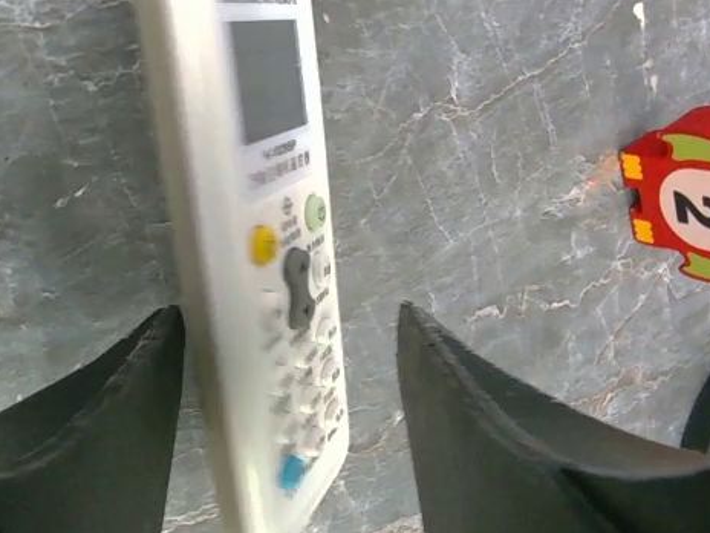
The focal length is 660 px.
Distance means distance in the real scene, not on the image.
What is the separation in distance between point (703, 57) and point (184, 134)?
0.661ft

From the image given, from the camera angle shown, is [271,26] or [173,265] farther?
[173,265]

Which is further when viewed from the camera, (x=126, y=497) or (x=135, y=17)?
(x=135, y=17)

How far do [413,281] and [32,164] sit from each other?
108 millimetres

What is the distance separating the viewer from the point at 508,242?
212mm

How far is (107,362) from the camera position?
0.346 ft

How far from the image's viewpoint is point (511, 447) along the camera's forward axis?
0.253 feet

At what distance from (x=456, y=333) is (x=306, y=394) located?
0.067 metres

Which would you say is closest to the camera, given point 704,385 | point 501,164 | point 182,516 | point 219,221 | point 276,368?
point 219,221

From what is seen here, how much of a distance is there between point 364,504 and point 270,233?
0.108 metres

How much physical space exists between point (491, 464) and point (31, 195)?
0.350 ft

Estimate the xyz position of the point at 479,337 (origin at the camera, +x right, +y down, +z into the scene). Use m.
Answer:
(0.039, 0.022, 0.215)

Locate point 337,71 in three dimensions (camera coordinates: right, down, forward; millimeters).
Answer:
(-5, -49, 166)

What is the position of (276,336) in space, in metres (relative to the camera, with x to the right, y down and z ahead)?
(-0.018, 0.015, 0.147)

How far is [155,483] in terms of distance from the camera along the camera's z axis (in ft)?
0.395

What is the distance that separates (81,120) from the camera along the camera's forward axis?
5.37 inches

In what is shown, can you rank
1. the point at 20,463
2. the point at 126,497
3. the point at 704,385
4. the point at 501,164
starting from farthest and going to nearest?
the point at 704,385
the point at 501,164
the point at 126,497
the point at 20,463

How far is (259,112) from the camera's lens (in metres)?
0.130

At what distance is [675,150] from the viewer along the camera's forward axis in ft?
0.691

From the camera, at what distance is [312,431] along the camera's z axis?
0.162 m

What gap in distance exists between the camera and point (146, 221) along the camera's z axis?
0.489 feet

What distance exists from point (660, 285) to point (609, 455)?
207mm

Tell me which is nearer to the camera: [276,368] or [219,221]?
[219,221]
